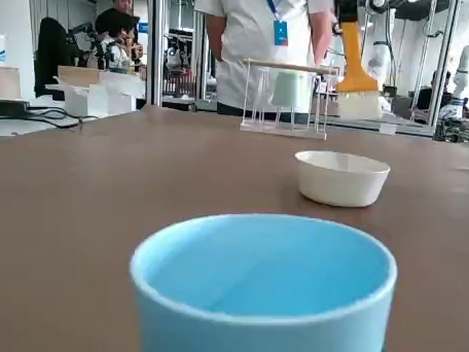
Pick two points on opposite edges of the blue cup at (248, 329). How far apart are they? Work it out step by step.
True size ≈ 5.5 cm
Edges: (140, 329), (385, 329)
Size in pixels = 385 - 140 = 245 px
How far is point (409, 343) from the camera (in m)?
0.226
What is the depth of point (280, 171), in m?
0.611
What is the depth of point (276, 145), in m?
0.852
